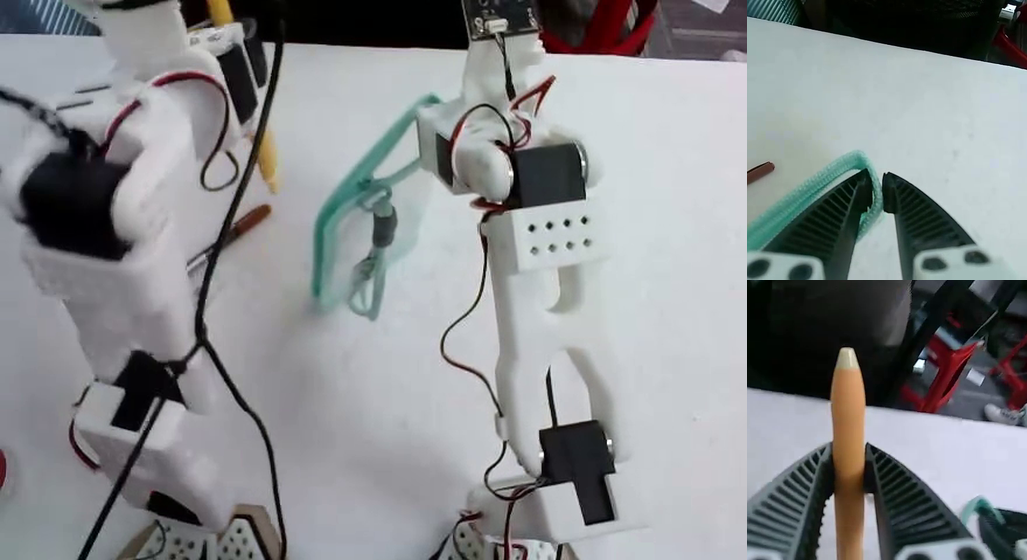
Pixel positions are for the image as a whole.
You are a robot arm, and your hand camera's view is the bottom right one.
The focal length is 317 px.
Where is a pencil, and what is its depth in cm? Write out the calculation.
Pixel: (848, 393)
Edges: (832, 453), (864, 453)
Span in pixels = 864 − 832 = 32 px
Real span ≈ 1.2 cm
Depth = focal length × real span / span in pixels = 317 × 1.2 / 32 = 11.9 cm
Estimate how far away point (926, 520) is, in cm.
9.2
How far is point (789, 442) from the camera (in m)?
0.44
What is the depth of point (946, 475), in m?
0.48
